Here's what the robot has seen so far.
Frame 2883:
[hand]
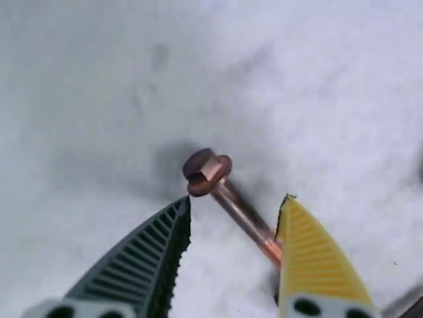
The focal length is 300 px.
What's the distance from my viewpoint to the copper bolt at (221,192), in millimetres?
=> 128
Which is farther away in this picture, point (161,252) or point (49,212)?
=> point (49,212)
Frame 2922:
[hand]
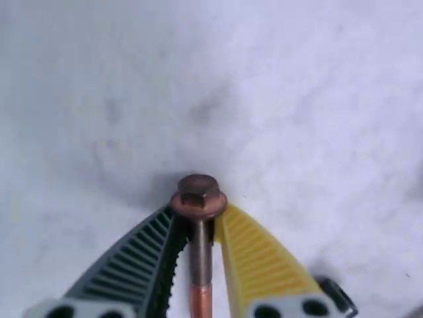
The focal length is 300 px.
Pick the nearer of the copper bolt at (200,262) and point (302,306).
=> point (302,306)
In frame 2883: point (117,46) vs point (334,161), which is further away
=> point (334,161)
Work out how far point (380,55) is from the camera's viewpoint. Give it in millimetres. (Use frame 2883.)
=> 135
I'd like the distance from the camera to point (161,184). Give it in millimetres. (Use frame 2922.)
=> 118
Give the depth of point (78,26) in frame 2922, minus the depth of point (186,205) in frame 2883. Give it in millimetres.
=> -21
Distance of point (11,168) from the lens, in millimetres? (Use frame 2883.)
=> 116
